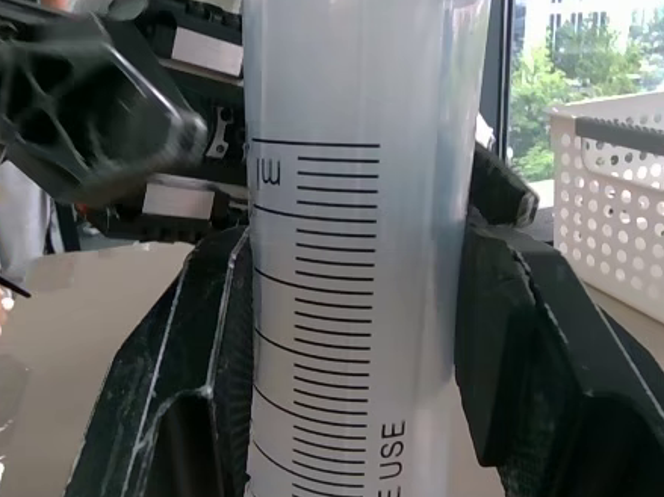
**Question:** Distance of the spot at (406,243) from camera < 20 cm?
[1] No
[2] Yes
**Answer:** [2]

**Question:** Depth to the spot at (295,484), please.
[1] 17.1 cm
[2] 30.6 cm
[3] 9.6 cm
[4] 5.4 cm
**Answer:** [3]

**Question:** Which is farther from the spot the photo was taken from, the spot at (121,385) or the spot at (463,198)?
[1] the spot at (121,385)
[2] the spot at (463,198)
**Answer:** [2]

